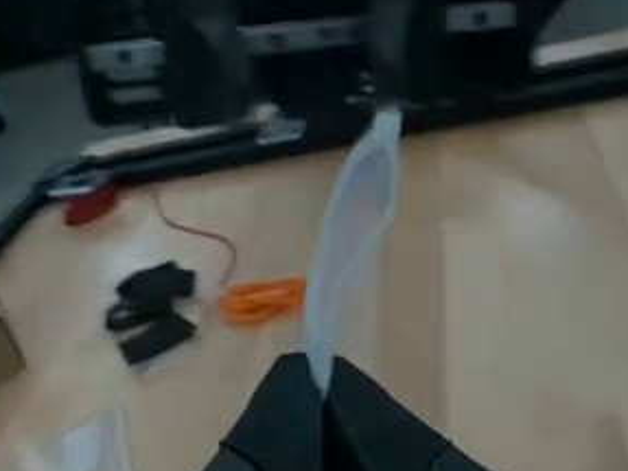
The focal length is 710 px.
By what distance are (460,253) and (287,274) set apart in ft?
0.438

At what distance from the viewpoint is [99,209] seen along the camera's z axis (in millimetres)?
768

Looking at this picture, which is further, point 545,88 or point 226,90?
point 545,88

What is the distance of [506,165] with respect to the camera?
629 mm

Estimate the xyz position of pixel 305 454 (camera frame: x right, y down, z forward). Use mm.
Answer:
(-1, 23, 73)

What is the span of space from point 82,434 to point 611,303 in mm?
345

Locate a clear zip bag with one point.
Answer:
(346, 250)

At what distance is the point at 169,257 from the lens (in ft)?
2.097

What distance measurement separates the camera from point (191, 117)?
284 mm

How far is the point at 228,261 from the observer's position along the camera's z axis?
608 mm

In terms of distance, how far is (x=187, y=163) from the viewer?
795mm

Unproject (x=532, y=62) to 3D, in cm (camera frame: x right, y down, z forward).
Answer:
(8.9, -7.0, 30.0)

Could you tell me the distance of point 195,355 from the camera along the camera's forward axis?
0.500m

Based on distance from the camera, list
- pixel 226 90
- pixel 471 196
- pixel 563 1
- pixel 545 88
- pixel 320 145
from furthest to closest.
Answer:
pixel 320 145
pixel 545 88
pixel 563 1
pixel 471 196
pixel 226 90

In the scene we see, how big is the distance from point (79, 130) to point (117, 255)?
331.9cm

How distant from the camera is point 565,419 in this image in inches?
14.63

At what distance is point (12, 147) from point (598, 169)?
3.773 meters
